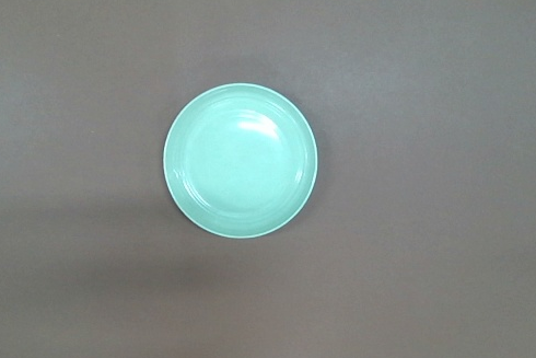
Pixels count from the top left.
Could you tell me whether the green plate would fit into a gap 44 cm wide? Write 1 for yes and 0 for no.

1

